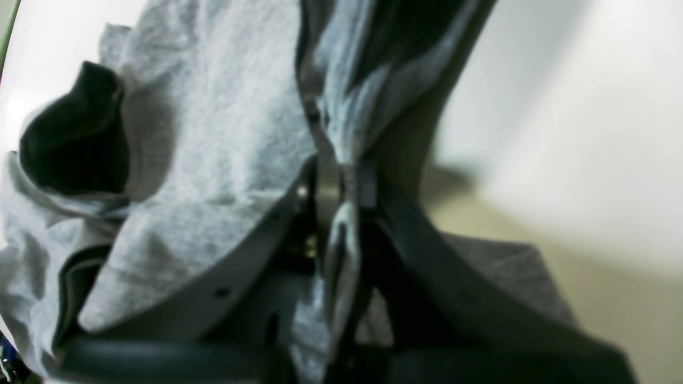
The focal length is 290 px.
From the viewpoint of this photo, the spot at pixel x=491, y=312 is 5.5 centimetres away.
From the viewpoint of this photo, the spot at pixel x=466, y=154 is 11.1 centimetres away.
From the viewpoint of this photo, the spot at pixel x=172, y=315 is 5.2 centimetres away.
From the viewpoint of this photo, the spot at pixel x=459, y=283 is 6.2 centimetres away.
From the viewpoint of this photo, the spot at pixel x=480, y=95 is 10.9 centimetres away.
